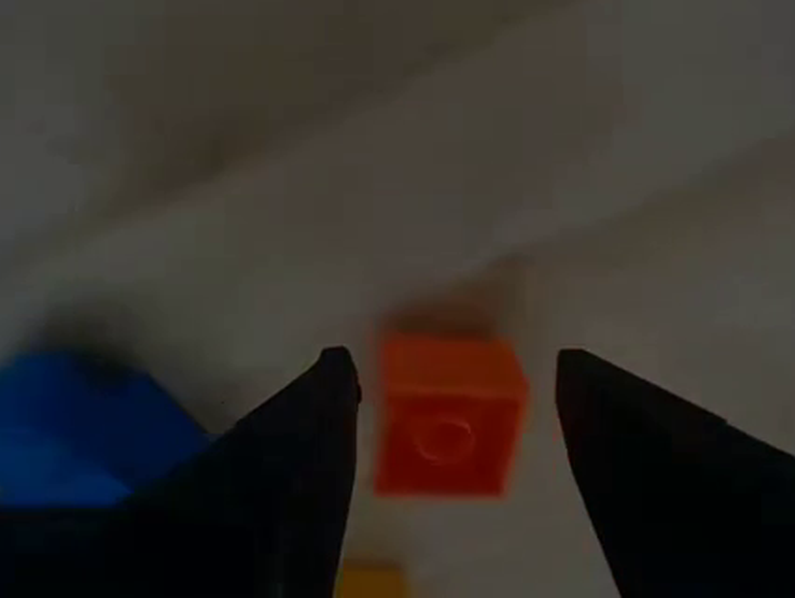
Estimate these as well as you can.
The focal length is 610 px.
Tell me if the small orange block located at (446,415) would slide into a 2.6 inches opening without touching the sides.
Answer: Yes
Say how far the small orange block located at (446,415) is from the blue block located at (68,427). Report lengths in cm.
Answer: 7.7 centimeters
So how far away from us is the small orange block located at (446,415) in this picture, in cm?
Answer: 12.6 centimeters
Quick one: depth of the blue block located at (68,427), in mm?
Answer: 121 millimeters
